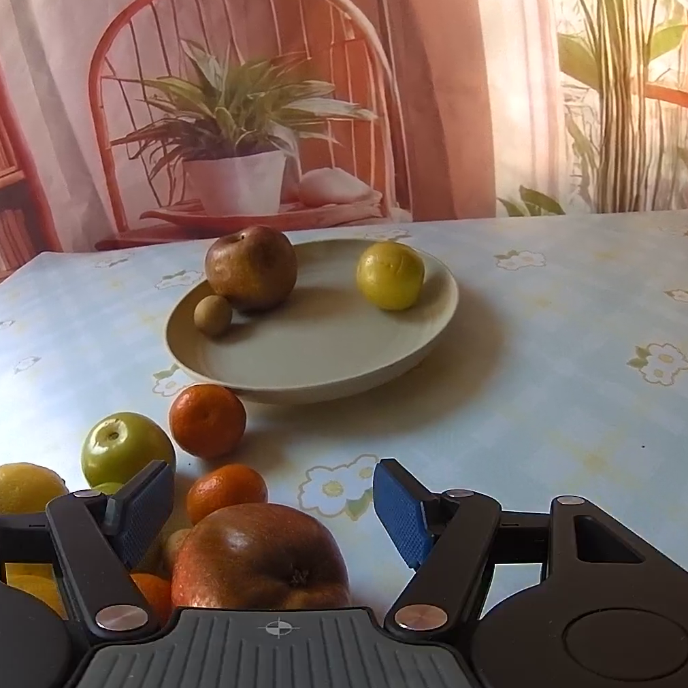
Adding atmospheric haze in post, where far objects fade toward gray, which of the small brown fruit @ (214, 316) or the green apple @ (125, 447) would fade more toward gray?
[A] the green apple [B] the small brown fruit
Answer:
B
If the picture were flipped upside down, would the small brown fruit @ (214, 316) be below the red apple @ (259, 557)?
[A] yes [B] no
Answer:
A
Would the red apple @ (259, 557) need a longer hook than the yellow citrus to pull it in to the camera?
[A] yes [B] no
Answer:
B
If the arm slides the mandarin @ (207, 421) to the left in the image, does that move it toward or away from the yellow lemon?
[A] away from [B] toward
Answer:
A
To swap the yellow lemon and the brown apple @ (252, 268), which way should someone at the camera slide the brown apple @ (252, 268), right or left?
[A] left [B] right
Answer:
B
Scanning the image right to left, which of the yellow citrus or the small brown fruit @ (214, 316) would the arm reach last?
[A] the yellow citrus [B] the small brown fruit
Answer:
A
